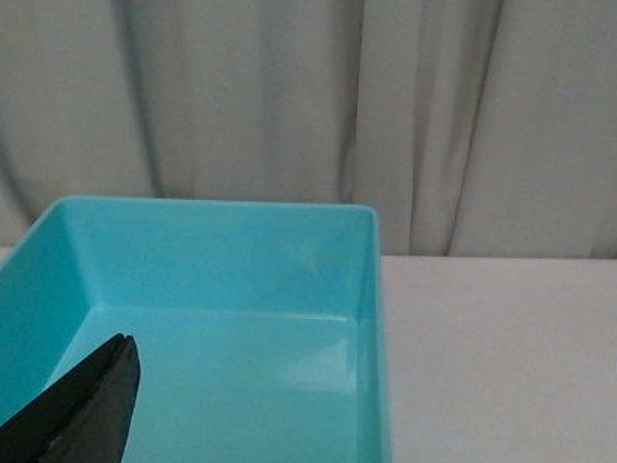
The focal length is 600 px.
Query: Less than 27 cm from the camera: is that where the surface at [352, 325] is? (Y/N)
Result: N
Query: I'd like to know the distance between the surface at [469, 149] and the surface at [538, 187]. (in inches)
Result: 2.7
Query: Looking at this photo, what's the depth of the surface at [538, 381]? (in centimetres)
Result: 43.1
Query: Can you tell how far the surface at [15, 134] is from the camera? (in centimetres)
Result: 50.5
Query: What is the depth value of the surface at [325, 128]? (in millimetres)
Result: 485
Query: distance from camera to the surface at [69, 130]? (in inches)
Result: 18.8
